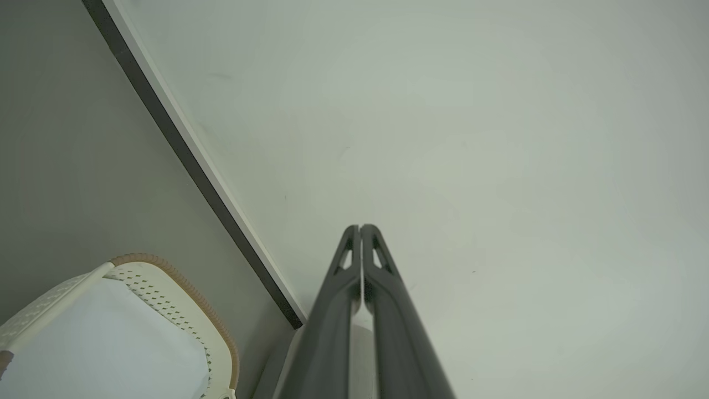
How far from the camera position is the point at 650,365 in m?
0.835

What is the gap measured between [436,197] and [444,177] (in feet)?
0.168

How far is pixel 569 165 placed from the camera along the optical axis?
1.768ft

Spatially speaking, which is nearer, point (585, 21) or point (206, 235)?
point (585, 21)

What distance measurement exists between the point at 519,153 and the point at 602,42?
21.6cm

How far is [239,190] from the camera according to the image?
0.656 meters

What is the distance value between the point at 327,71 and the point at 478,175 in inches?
14.64

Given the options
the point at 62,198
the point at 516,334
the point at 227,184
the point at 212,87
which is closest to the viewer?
the point at 62,198

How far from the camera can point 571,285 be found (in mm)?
700

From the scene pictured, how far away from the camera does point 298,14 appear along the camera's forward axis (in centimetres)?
45.0

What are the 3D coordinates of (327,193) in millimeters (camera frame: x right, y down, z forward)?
(-63, -42, 632)

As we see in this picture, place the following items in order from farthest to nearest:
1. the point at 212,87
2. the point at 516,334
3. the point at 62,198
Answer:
1. the point at 516,334
2. the point at 212,87
3. the point at 62,198

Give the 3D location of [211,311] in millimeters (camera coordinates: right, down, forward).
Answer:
(-232, 163, 434)

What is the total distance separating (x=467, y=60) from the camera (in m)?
0.462

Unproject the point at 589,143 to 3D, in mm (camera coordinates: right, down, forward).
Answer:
(459, -133, 511)

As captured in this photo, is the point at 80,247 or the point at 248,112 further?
the point at 248,112

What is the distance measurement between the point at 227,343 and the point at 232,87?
0.479m

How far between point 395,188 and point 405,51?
268 mm

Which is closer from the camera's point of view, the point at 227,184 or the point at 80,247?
the point at 80,247

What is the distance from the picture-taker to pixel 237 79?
516 mm

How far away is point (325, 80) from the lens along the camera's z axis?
50.2 cm

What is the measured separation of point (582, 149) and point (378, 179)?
1.348 feet

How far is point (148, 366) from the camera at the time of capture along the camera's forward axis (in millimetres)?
388
